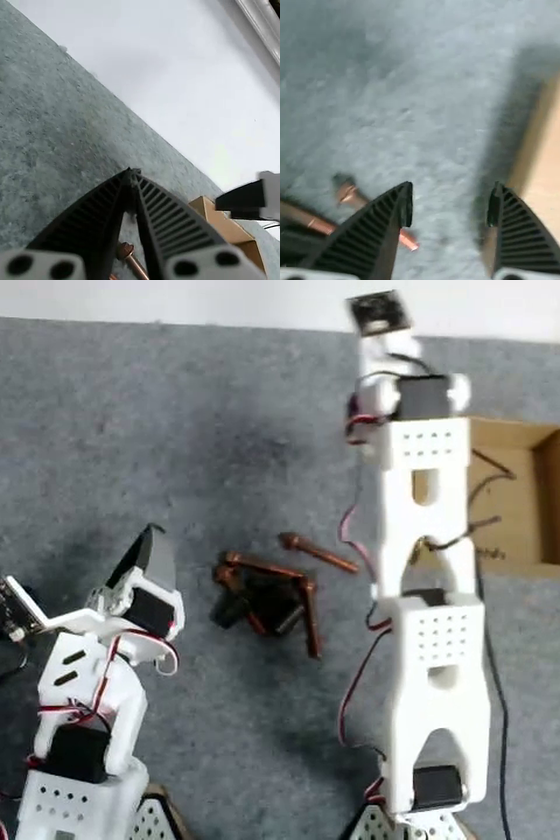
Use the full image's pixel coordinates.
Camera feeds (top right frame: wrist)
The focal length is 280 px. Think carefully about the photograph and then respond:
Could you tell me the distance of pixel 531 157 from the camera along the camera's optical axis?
0.20 meters

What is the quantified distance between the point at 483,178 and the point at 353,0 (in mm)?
171

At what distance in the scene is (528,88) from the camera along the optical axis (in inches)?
8.60

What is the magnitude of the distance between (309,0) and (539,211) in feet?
0.80

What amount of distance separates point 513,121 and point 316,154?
6.17 inches

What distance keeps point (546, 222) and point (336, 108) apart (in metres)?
0.19

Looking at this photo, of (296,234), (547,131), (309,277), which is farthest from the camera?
(296,234)

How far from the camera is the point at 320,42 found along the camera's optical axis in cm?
21.9

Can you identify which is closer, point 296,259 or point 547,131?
point 547,131

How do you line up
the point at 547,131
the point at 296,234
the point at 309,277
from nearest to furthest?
the point at 309,277 → the point at 547,131 → the point at 296,234

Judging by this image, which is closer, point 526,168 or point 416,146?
point 526,168

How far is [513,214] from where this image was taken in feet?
0.33

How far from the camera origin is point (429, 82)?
0.718 ft

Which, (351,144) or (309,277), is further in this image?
(351,144)

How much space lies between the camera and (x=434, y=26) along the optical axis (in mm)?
217

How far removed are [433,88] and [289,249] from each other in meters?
0.17

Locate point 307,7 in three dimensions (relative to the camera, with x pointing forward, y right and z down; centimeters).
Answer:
(21.8, -8.6, -10.2)

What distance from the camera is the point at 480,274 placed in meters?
0.23

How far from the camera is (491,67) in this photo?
0.715 ft

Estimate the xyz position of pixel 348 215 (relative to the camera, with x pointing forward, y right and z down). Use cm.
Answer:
(22.4, -5.6, 6.0)

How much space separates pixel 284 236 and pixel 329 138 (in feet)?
0.28

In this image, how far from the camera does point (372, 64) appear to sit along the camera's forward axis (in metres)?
0.22

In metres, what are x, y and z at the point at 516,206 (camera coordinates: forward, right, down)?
(0.106, 0.037, 0.025)
